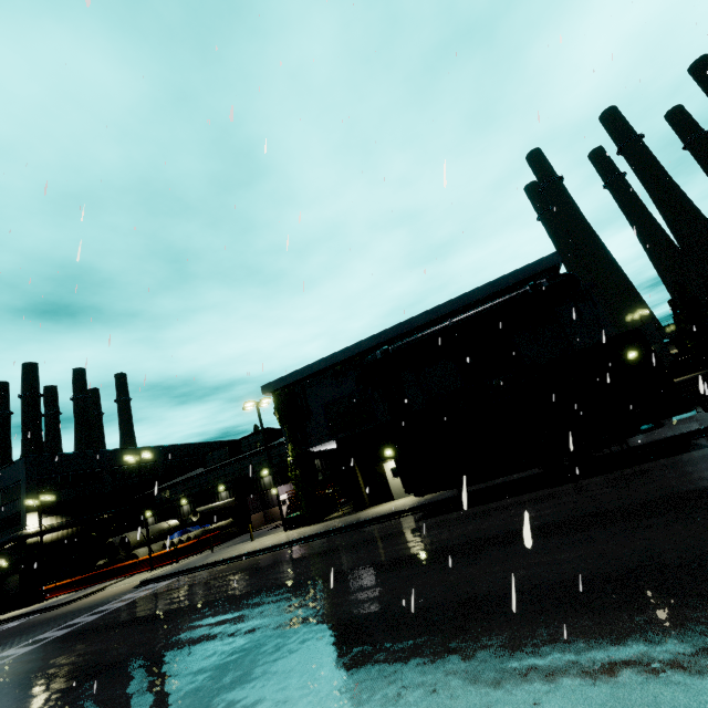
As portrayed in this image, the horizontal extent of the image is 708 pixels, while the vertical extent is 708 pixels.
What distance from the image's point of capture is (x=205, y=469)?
4359 centimetres

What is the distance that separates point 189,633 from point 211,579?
869 cm

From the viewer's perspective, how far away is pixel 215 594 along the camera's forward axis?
46.7 ft

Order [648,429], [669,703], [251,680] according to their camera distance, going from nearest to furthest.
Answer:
1. [669,703]
2. [251,680]
3. [648,429]

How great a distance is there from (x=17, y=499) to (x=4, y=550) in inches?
211

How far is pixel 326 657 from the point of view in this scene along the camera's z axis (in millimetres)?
6320

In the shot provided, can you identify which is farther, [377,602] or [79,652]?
[79,652]

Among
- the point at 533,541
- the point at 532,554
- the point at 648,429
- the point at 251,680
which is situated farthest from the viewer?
the point at 648,429

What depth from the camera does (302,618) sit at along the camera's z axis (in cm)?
854

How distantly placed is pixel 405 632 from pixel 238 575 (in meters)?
13.2

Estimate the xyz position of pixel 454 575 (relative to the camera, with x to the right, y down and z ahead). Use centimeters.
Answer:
(230, 510, 813)

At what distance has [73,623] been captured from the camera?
60.1 feet

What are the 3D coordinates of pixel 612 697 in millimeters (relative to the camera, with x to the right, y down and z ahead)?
(2644, 3515, 3623)

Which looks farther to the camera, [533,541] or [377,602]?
[533,541]

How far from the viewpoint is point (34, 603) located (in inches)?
1401

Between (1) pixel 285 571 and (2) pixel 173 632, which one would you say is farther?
(1) pixel 285 571

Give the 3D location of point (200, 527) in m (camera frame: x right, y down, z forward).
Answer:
(-17.39, 19.65, 40.19)

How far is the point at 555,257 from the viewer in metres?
20.5

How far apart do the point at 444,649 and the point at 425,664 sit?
15.3 inches

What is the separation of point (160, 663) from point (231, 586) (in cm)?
632

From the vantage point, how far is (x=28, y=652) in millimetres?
14969

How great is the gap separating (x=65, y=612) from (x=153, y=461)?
31.4 meters

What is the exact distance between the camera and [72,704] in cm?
797
